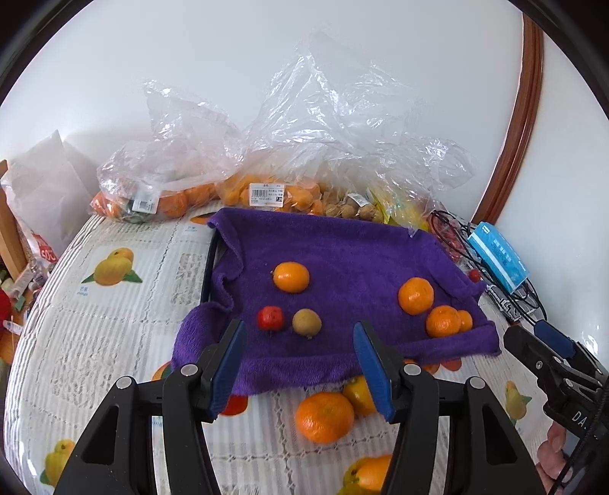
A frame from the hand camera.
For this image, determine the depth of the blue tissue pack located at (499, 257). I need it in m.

0.340 meters

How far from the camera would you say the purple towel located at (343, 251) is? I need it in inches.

12.5 inches

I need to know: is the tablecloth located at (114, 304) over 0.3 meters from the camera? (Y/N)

N

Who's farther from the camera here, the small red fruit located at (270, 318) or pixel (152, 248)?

pixel (152, 248)

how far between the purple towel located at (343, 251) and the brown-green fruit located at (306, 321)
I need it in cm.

14.8 centimeters

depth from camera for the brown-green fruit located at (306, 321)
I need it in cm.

19.9 centimeters

